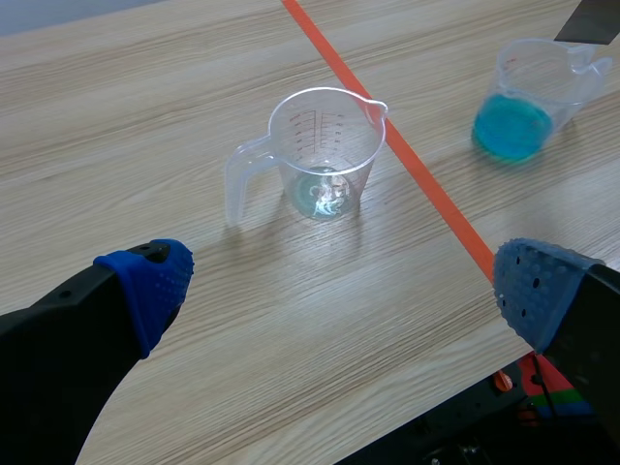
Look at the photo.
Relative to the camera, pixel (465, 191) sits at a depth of 39 centimetres.
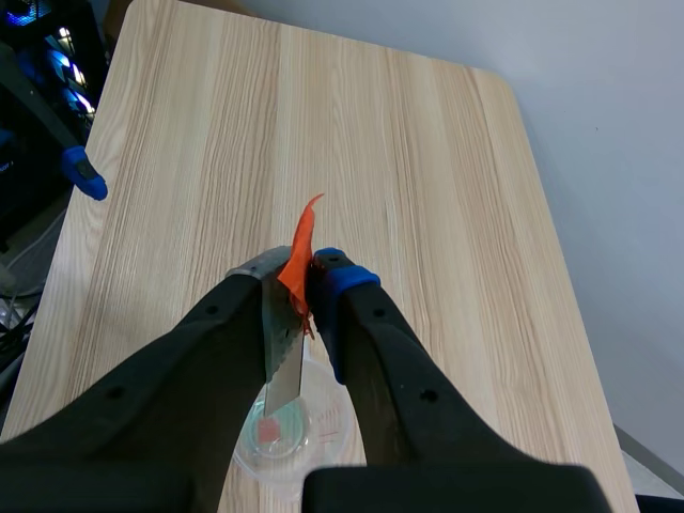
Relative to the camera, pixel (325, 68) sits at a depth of 61 centimetres.
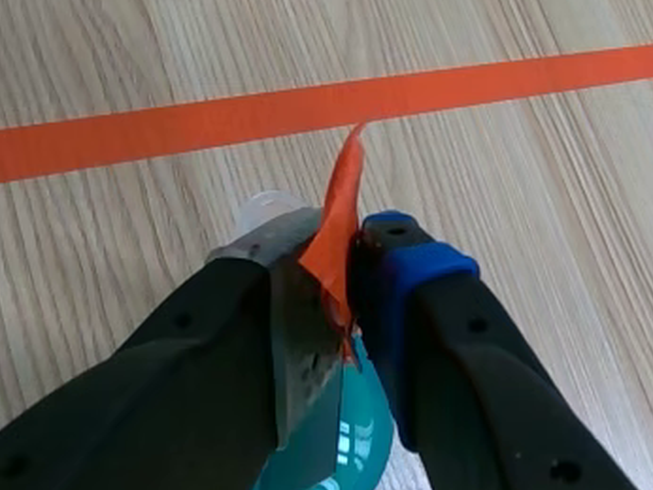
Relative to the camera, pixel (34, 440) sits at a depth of 7 centimetres.
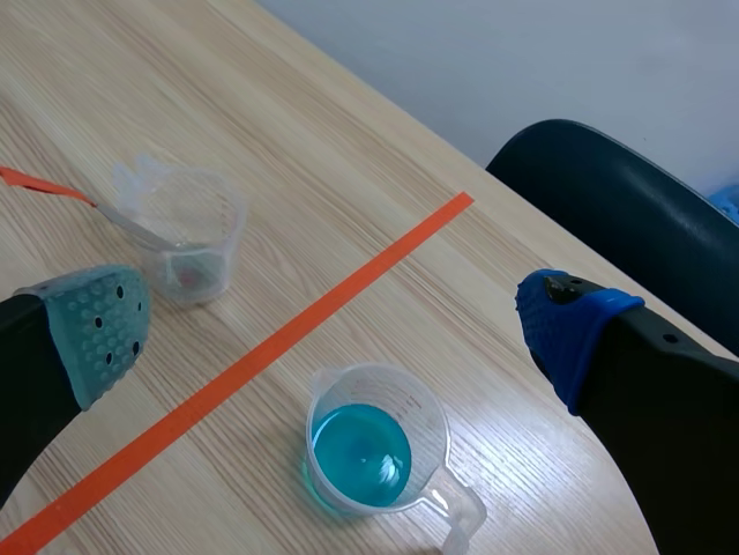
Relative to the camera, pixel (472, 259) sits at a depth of 52 centimetres.
